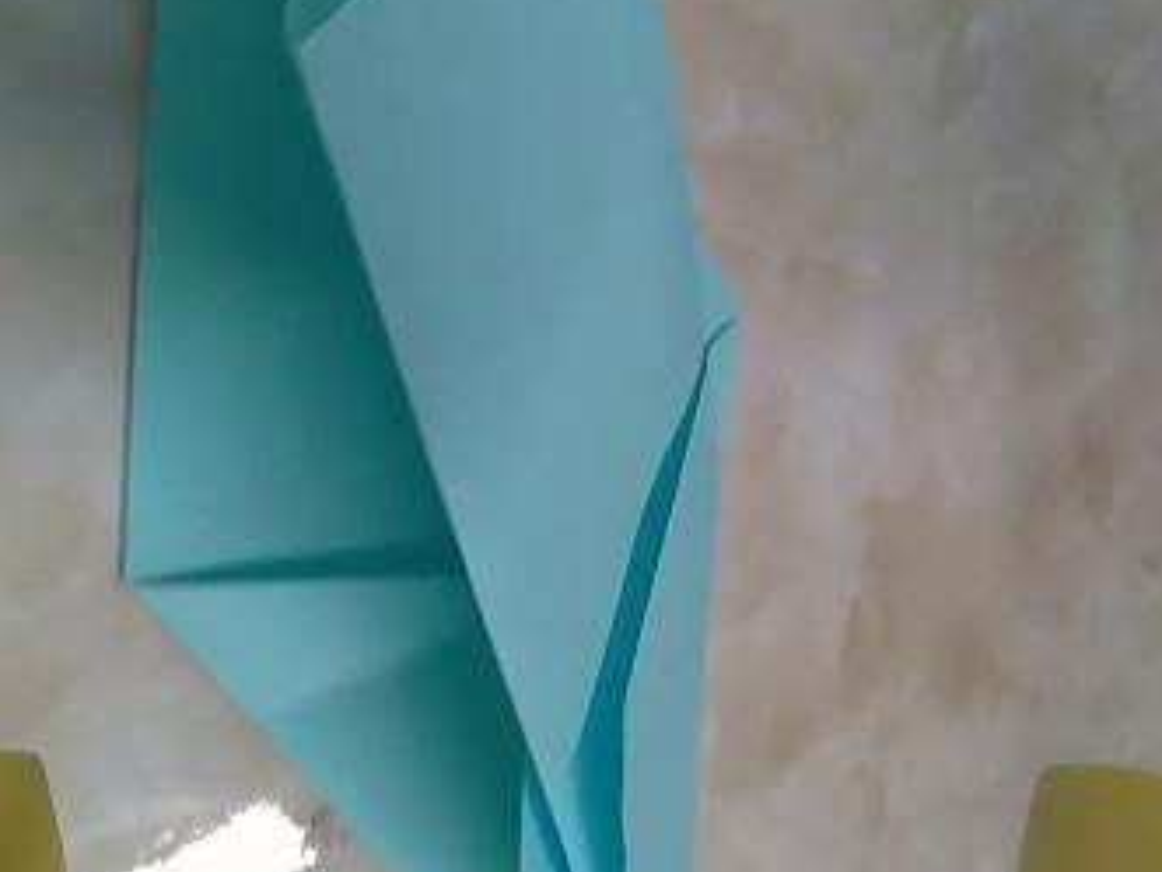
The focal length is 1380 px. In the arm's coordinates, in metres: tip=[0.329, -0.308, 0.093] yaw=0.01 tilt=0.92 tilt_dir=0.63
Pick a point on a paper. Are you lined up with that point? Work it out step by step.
Paper: pixel (432, 320)
Where the gripper would land if lowered straight down: (26, 656)
Gap right in the image ≈ 0.018 m
Gap up in the image ≈ 0.036 m
Image right, in the arm's axes = (cos(yaw), sin(yaw)) = (cos(0.01), sin(0.01)) = (1.000, 0.010)
Image up, in the arm's axes = (-sin(yaw), cos(yaw)) = (-0.010, 1.000)
Move = gap right × image right + gap up × image up = 0.018 × (1.000, 0.010) + 0.036 × (-0.010, 1.000) = (0.018, 0.036) m
Goal = tip + move = (0.329, -0.308) + (0.018, 0.036) = (0.347, -0.272) m
Distance to move = √(0.018² + 0.036²) = 0.040 m
Lined up (within 0.02 m)? 0.040 ≥ 0.02, so no
